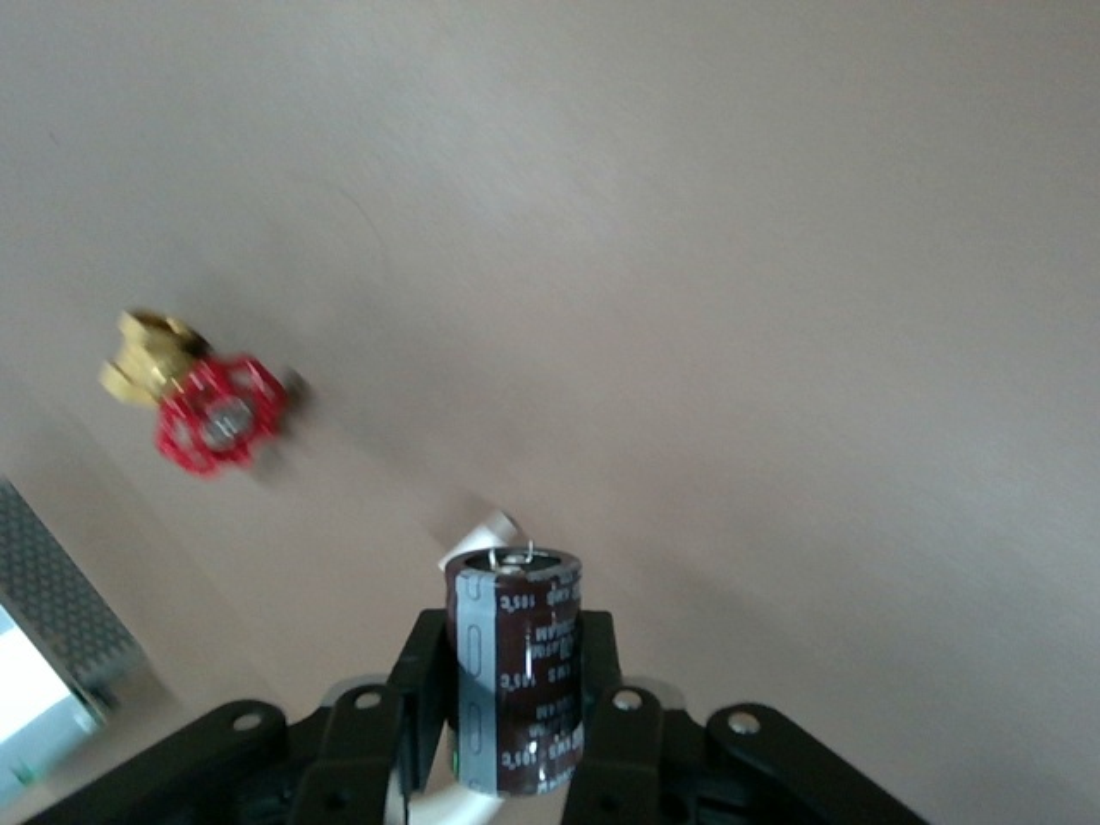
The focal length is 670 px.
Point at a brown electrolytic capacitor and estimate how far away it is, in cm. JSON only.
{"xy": [516, 638], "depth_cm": 13.2}
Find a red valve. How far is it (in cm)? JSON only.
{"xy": [207, 404], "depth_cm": 24.8}
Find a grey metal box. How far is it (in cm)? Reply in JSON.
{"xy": [52, 638], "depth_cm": 28.9}
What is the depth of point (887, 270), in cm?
23.8
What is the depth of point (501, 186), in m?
0.258
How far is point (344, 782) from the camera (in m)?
0.088
